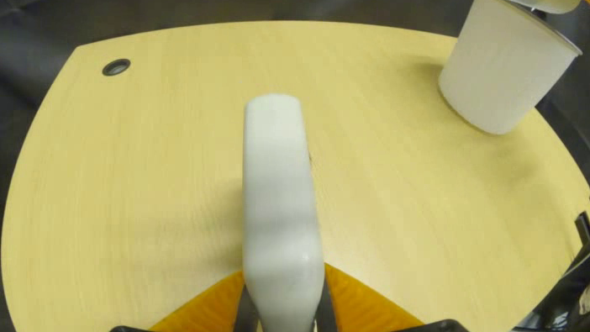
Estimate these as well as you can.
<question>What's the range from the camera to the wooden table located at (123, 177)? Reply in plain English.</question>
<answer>In camera coordinates, the wooden table located at (123, 177) has a depth of 28.8 centimeters.</answer>
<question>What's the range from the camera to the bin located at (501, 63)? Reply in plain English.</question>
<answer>In camera coordinates, the bin located at (501, 63) has a depth of 34.0 centimeters.</answer>
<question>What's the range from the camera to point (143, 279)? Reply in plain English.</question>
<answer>In camera coordinates, point (143, 279) has a depth of 22.3 centimeters.</answer>
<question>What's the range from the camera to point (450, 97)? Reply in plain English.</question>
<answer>In camera coordinates, point (450, 97) has a depth of 47.7 centimeters.</answer>
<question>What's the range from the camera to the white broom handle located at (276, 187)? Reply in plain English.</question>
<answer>In camera coordinates, the white broom handle located at (276, 187) has a depth of 13.2 centimeters.</answer>
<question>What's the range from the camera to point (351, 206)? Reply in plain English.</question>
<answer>In camera coordinates, point (351, 206) has a depth of 31.6 centimeters.</answer>
